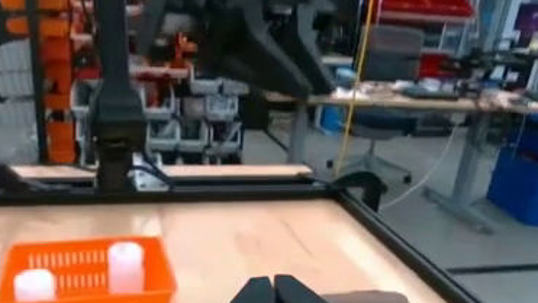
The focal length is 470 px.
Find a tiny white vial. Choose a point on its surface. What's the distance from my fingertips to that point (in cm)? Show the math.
Where the fingertips would meet: at (268, 297), depth: about 10.9 cm
Tiny white vial: at (34, 283), depth: about 39.4 cm
Forward = object depth - fingertip depth = 39.4 - 10.9 = 28.5 cm
Right of the fingertips: about -16.9 cm
Down from the fingertips: about 3.7 cm
Total distance = sqrt(forward^2 + right^2 + down^2) = sqrt(28.5^2 + (-16.9)^2 + 3.7^2) = 33.3 cm
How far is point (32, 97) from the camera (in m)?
2.56
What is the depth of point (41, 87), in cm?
247.8
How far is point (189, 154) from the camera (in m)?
2.38
